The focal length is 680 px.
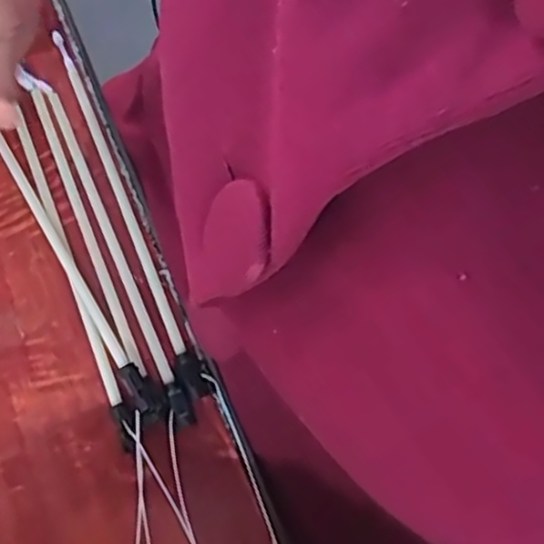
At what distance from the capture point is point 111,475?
1.058ft

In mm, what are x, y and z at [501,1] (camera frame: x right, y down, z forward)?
(48, -59, 156)

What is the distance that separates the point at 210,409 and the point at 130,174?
0.445 ft

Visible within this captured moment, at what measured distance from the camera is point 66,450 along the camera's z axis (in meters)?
0.321

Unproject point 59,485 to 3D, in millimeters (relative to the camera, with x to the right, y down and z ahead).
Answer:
(-102, 101, 315)

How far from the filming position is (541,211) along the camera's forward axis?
6.50 inches

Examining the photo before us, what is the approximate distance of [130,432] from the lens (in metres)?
0.321

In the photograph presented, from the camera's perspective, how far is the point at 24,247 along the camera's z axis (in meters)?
0.345

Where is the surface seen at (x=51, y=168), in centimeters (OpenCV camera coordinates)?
(-12.4, -5.8, 36.1)

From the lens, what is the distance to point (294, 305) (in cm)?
21.9

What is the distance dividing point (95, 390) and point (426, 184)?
0.215m

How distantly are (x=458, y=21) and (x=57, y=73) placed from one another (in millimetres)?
282

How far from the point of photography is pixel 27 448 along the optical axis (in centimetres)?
31.7

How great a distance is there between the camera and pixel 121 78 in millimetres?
458

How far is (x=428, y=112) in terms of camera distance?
0.159m
